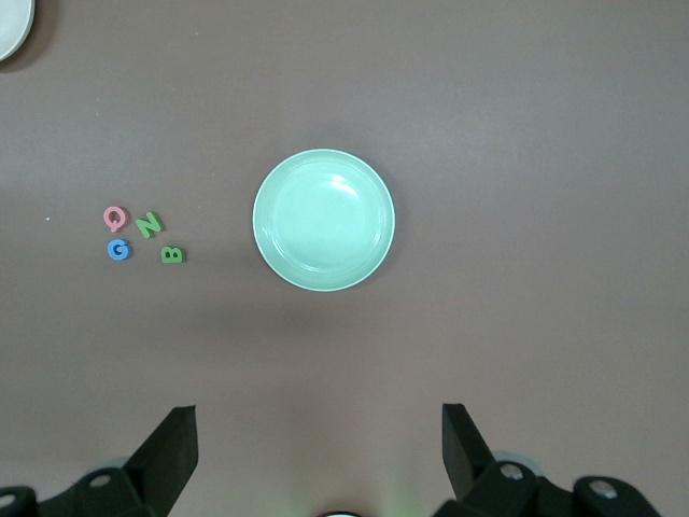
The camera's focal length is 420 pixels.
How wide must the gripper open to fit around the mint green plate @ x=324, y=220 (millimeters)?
197 mm.

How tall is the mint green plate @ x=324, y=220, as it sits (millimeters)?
22 mm.

